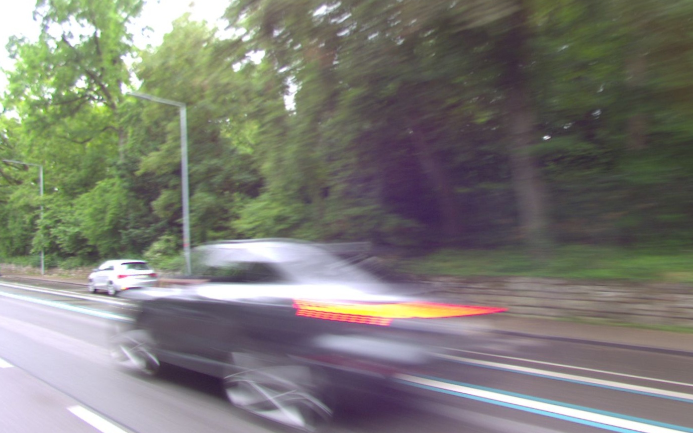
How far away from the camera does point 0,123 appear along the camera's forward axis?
1906 inches

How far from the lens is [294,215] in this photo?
19461 millimetres

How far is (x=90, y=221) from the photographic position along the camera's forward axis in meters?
30.3

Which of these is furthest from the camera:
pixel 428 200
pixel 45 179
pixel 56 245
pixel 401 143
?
pixel 45 179

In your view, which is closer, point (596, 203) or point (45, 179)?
point (596, 203)

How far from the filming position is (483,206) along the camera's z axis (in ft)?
60.6

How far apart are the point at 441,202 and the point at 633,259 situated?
25.9ft

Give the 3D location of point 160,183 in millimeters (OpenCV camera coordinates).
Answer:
(-9953, -1676, 27911)

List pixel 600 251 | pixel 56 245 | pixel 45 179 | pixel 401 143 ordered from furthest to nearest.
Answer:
pixel 45 179, pixel 56 245, pixel 401 143, pixel 600 251

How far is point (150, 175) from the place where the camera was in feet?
91.6

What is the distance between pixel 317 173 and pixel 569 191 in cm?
885

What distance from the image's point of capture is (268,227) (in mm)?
20287

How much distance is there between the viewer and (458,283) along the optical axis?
3389 millimetres

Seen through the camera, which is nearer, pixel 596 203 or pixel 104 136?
pixel 596 203

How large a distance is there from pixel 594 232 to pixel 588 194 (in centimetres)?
292

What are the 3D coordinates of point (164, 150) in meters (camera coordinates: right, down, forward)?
(-8.45, -2.98, 24.22)

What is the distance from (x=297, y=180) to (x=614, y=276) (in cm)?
1018

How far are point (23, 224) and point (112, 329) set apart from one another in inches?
1551

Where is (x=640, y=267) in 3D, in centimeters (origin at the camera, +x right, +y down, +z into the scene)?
(628, 105, 1010)

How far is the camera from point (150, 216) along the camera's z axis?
29.1 metres

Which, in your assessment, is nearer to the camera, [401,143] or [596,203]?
[596,203]

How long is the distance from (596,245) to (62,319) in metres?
13.5

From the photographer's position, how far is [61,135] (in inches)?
1751
